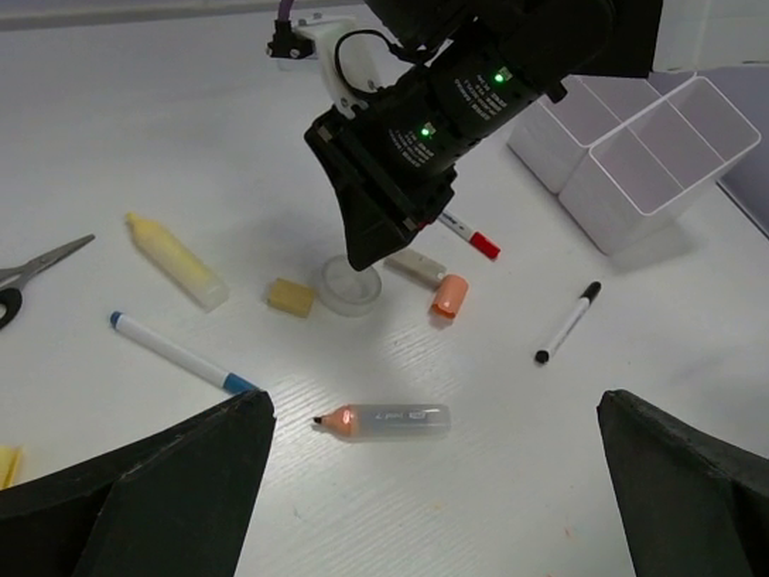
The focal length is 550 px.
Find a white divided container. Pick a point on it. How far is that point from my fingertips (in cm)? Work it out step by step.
Where the fingertips would meet: pixel (434, 400), depth ~ 14.9 cm
White divided container: pixel (645, 173), depth ~ 56.3 cm
Forward = object depth - fingertip depth = 56.3 - 14.9 = 41.4 cm
Right of the fingertips ~ 19.9 cm
Down from the fingertips ~ -18.7 cm
Distance = sqrt(forward**2 + right**2 + down**2) = sqrt(41.4**2 + 19.9**2 + (-18.7)**2) = 49.6 cm
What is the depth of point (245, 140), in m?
0.511
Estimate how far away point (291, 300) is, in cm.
43.4
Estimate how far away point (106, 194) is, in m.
0.438
